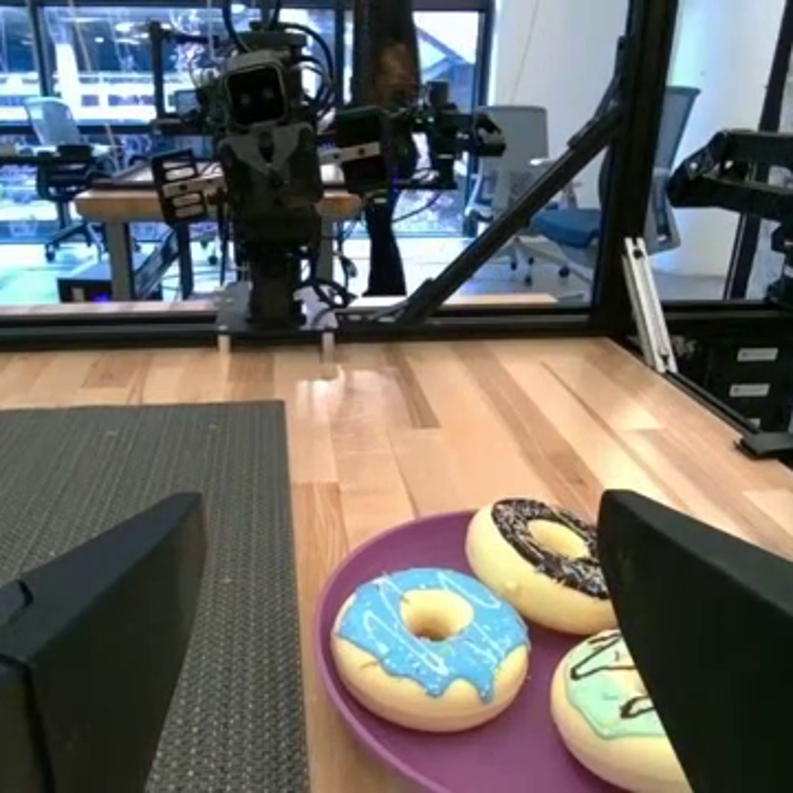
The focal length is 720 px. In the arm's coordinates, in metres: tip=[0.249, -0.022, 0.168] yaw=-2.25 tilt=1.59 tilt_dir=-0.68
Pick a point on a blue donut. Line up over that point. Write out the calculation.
Blue donut: pixel (465, 657)
Where the gripper would land: below the image
Error right in the image ≈ 0.040 m
Error up in the image ≈ 0.137 m
Image right, in the arm's axes = (cos(yaw), sin(yaw)) = (cos(-2.25), sin(-2.25)) = (-0.628, -0.778)
Image up, in the arm's axes = (-sin(yaw), cos(yaw)) = (0.778, -0.628)
Move = error right × image right + error up × image up = 0.040 × (-0.628, -0.778) + 0.137 × (0.778, -0.628) = (0.081, -0.117) m
Target = tip + move = (0.249, -0.022) + (0.081, -0.117) = (0.330, -0.139) m
Distance to move = √(0.081² + (-0.117)²) = 0.142 m
Lined up before moving (within 0.02 m)? 0.142 ≥ 0.02, so no
